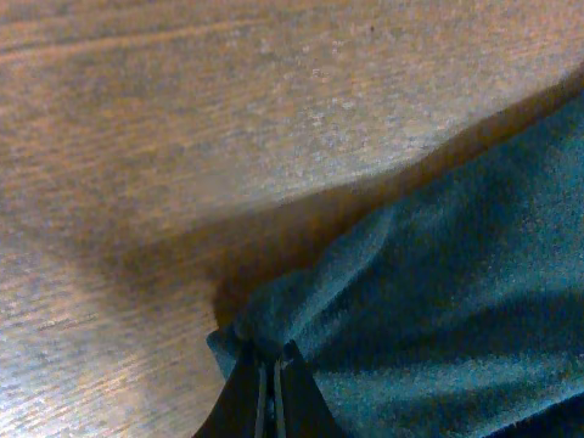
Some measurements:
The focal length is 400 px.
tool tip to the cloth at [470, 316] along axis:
26 mm.
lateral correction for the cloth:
Right: 61 mm.
